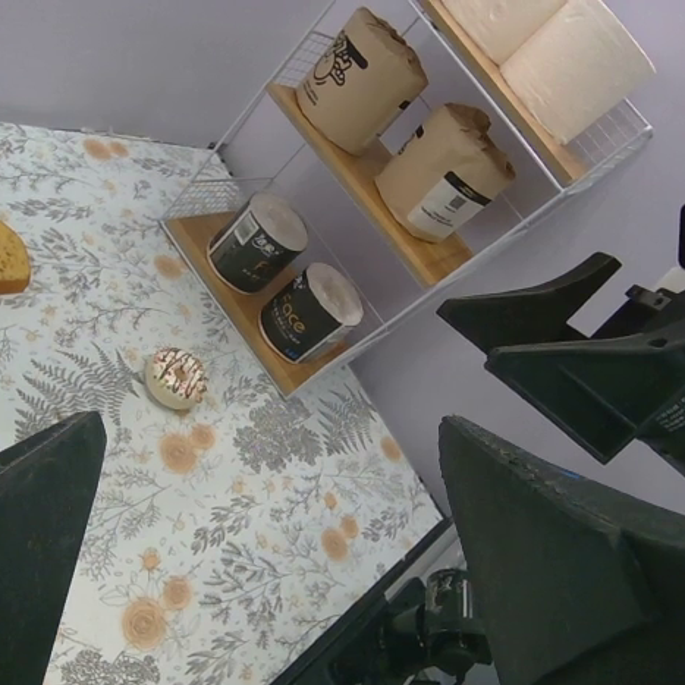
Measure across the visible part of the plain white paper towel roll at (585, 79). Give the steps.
Real span ≈ 10.4 cm
Edge pixels: (543, 28), (610, 108)
Span in the image = √((610 − 543)² + (108 − 28)²) = 104 px
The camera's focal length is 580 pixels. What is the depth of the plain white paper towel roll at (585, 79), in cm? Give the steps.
Depth = focal length × real span / span in the image = 580 × 10.4 / 104 = 58.0 cm
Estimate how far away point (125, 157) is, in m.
0.818
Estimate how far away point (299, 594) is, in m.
0.606
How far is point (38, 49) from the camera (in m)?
0.666
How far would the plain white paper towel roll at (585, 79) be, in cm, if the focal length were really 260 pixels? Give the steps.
Depth = focal length × real span / span in the image = 260 × 10.4 / 104 = 26.0 cm
